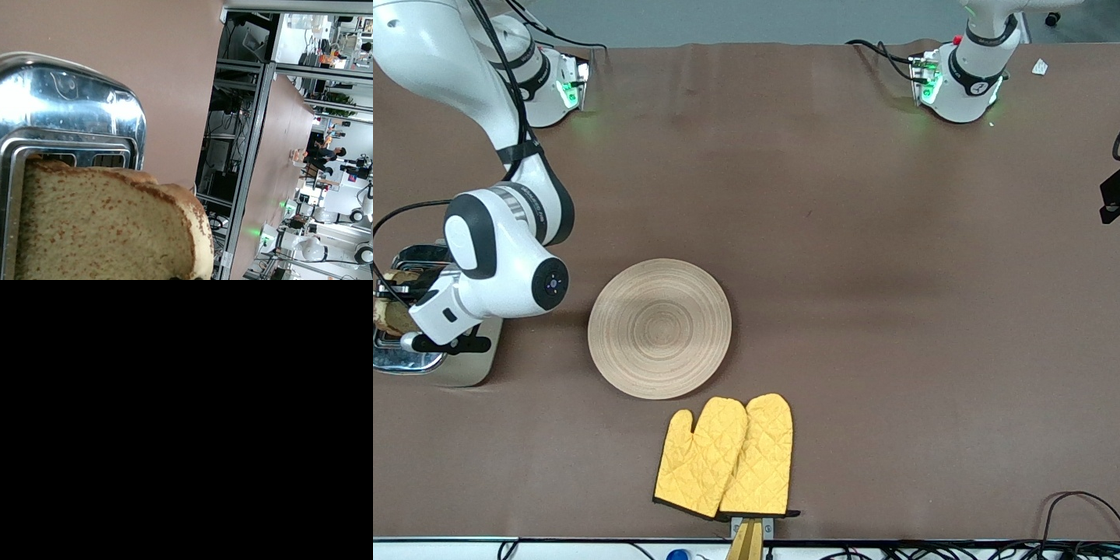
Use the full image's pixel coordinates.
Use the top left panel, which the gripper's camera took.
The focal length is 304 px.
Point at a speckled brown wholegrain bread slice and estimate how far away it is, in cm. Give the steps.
Position in the image: (102, 245)
Opposite edges: (7, 242), (212, 266)
Size in the image = sqrt((212 - 7)^2 + (266 - 242)^2) = 206 px
Actual size: about 11.6 cm
Distance = focal length * actual size / size in the image = 304 * 11.6 / 206 = 17.1 cm
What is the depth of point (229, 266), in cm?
152.4
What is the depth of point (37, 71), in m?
0.16
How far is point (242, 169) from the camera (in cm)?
141.9
